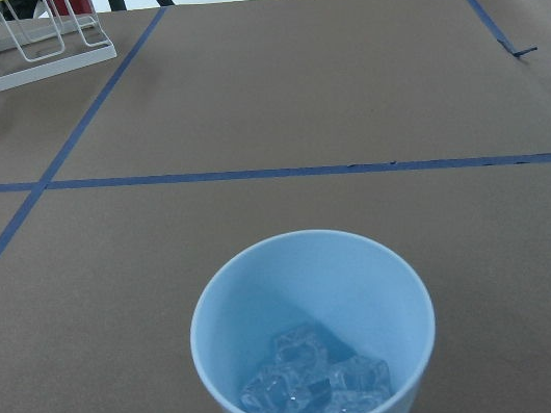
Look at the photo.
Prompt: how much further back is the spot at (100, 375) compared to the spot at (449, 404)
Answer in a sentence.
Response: Depth difference is 3.6 cm.

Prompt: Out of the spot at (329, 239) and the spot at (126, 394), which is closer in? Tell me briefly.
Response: The spot at (329, 239), it seems.

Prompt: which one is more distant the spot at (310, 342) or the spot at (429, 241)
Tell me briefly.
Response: The spot at (429, 241), I'd say.

